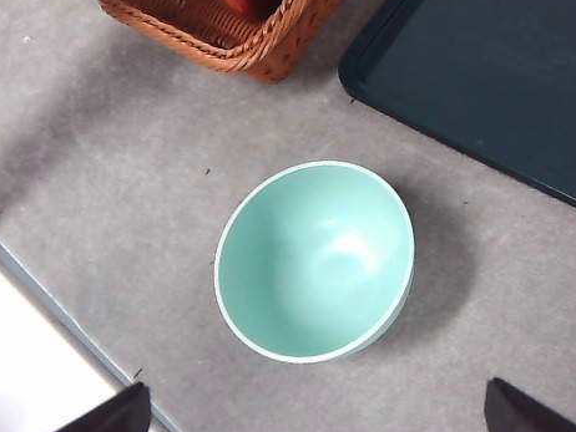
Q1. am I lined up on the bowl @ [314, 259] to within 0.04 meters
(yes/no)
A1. No.

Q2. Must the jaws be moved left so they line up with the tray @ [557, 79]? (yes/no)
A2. No.

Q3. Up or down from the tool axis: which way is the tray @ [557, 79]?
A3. up

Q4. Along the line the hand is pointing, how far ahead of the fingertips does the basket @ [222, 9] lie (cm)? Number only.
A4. 42.0

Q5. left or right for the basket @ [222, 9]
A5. left

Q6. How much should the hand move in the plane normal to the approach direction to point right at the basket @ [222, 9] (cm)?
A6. left: 8.1 / up: 10.0

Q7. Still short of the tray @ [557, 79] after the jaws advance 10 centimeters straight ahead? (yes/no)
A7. Yes.

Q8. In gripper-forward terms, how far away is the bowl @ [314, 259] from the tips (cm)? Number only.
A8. 24.1

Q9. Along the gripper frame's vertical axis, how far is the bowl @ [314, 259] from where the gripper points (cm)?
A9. down: 5.9

